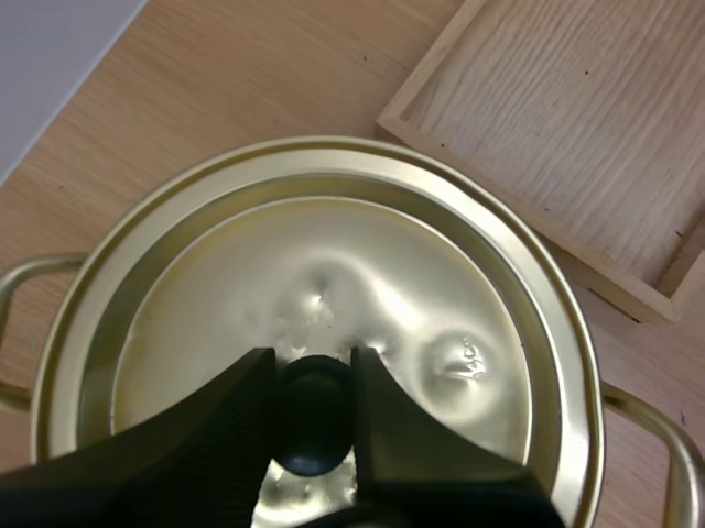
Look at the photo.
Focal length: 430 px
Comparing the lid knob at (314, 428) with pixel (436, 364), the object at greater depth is pixel (436, 364).
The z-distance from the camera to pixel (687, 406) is 0.204 m.
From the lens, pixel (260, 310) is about 0.141 m away.
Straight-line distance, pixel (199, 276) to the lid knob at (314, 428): 0.064 m.
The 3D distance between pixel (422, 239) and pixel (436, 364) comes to 0.041 m.
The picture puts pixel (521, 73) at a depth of 0.215 m.
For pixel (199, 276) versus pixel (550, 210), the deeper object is pixel (550, 210).
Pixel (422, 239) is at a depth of 0.143 m.
